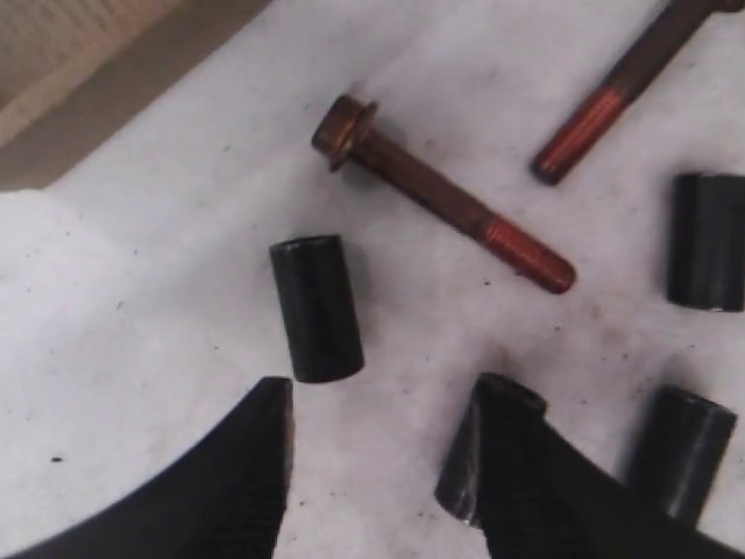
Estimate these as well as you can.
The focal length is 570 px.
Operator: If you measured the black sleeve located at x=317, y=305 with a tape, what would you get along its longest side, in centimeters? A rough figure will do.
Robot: 3 cm.
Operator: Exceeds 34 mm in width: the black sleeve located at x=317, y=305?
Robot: No.
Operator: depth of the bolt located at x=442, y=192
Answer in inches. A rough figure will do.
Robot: 6 in.
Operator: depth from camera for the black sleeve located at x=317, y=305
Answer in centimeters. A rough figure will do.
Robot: 14 cm.
